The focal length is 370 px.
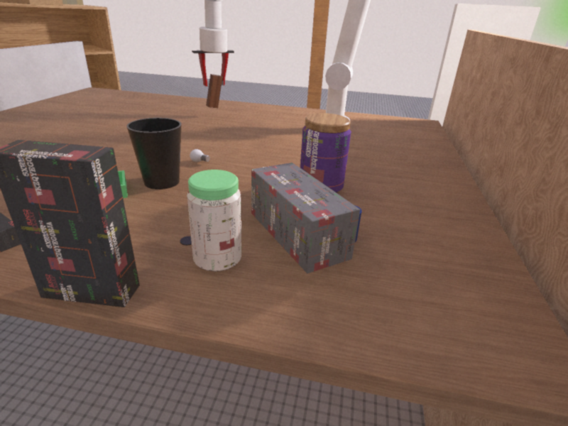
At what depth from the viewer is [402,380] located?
1.127 ft

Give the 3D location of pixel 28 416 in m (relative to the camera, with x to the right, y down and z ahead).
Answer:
(-0.627, 0.498, 0.899)

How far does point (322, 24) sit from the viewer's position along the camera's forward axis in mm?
2155

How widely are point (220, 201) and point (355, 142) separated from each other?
0.616 m

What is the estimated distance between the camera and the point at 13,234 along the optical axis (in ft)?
1.604

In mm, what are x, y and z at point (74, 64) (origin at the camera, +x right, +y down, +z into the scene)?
(-745, -528, 1303)

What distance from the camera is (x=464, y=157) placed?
915 mm

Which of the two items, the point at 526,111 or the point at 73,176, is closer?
the point at 73,176

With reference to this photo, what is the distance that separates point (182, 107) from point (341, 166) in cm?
73.2

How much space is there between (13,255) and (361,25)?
85.4 centimetres

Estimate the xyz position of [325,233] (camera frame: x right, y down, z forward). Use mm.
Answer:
(51, 25, 455)

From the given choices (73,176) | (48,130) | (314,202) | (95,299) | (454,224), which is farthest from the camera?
(48,130)

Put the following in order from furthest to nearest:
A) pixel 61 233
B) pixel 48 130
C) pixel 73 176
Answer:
pixel 48 130 → pixel 61 233 → pixel 73 176

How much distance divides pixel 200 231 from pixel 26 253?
17.9 cm

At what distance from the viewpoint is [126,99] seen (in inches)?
48.97

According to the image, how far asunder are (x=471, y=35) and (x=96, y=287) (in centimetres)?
110.4

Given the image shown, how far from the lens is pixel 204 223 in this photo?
42.8 cm

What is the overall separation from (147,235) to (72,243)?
16.5cm

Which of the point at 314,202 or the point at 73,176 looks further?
the point at 314,202

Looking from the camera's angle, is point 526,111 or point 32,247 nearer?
point 32,247

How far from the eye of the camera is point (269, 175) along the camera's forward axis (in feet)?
1.795

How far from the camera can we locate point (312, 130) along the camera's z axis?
0.628m

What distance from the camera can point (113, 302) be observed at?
0.405 meters
